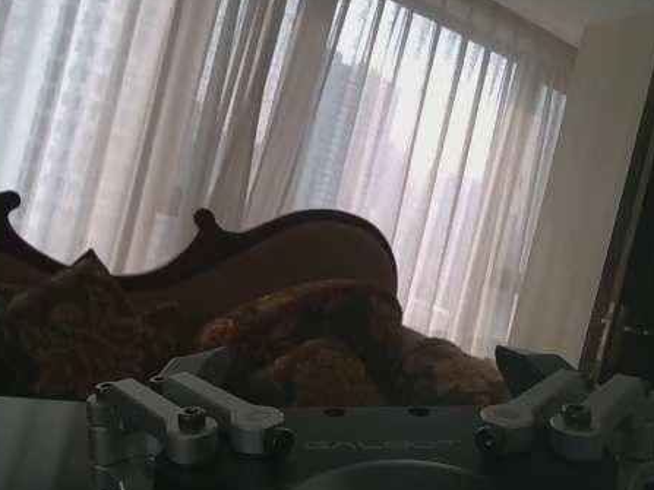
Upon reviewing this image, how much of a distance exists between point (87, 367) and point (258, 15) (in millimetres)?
1673

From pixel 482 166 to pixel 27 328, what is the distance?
8.055 ft

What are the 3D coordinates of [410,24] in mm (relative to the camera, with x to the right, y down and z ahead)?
(409, -1085, 2781)

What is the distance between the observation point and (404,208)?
2.926 m

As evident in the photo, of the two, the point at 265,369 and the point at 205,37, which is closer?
the point at 265,369

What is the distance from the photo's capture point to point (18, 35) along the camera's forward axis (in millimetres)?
2020

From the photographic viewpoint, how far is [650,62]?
230.1 cm

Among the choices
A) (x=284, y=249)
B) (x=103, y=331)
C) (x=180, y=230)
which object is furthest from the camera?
(x=180, y=230)

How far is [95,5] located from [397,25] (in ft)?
4.490

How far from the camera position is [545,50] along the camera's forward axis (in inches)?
126.63

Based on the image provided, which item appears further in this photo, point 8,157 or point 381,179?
point 381,179

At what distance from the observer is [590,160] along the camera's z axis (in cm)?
247.5

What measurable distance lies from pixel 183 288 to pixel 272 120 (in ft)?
3.306

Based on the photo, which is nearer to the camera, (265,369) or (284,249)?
(265,369)

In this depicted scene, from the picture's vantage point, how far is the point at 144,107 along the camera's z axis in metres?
2.257

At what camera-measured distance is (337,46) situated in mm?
2617

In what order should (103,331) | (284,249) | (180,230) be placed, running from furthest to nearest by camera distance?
(180,230) > (284,249) > (103,331)

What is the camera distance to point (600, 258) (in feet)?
7.696

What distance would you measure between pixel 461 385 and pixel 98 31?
1792 millimetres

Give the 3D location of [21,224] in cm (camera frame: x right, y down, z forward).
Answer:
(-111.8, -7.6, 211.4)

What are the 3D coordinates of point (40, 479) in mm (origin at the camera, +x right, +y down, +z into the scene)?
(-197, 160, 401)

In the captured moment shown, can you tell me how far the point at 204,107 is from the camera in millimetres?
2367

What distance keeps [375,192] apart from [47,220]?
145.4 cm
